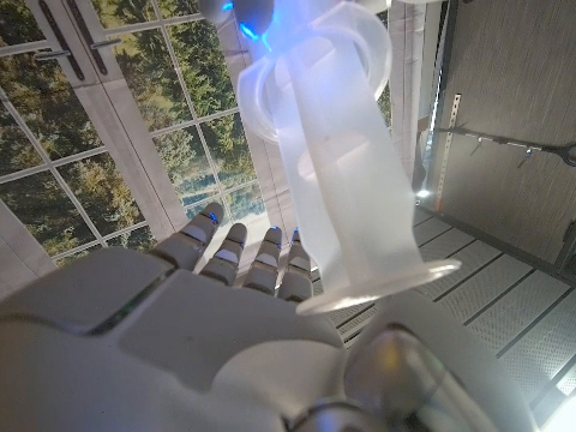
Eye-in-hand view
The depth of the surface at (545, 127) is 1.48 metres.
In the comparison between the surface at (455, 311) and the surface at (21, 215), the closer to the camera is the surface at (21, 215).
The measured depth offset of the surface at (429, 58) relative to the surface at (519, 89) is 0.34 metres.
